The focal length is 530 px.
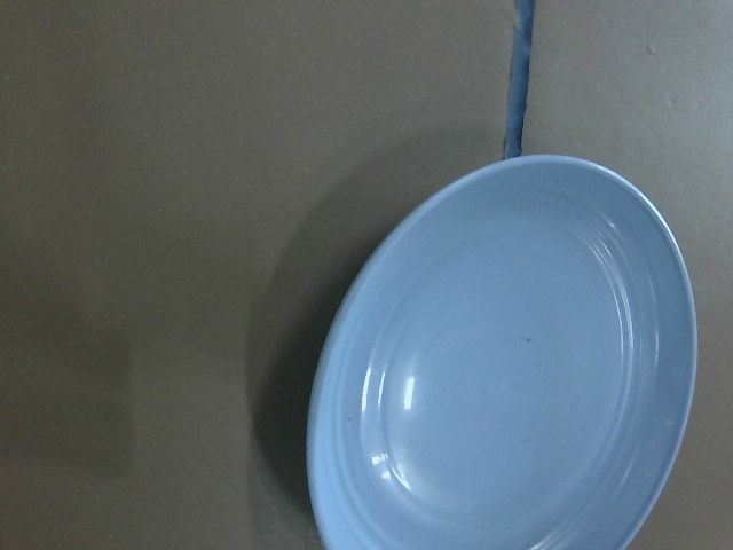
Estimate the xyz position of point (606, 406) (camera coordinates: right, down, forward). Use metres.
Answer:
(0.122, 0.065, 0.271)

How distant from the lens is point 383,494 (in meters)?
0.215

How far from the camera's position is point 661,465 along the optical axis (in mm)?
267

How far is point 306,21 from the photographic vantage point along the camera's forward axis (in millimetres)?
184

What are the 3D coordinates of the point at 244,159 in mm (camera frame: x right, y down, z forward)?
(-42, -40, 181)

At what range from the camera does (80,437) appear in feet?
0.555

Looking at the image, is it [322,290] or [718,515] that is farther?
[718,515]

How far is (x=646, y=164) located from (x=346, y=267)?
17.1 centimetres

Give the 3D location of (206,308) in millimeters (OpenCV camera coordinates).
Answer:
(-55, 10, 182)

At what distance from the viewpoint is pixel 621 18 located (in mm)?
248

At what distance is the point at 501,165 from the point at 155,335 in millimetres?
133

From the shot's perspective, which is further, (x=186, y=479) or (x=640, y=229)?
(x=640, y=229)

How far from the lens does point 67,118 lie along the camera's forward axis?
6.17 inches

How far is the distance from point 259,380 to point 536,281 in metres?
0.130

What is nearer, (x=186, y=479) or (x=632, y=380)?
(x=186, y=479)

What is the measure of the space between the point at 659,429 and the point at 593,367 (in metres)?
0.049

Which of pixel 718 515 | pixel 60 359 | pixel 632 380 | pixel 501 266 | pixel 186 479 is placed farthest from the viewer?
pixel 718 515

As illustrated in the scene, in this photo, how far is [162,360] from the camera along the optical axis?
0.582 ft

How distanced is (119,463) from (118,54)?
0.425 feet

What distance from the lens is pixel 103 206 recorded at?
164mm

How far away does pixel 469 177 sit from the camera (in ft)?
0.616

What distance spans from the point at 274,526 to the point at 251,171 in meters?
0.133

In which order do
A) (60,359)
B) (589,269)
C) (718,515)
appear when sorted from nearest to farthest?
1. (60,359)
2. (589,269)
3. (718,515)
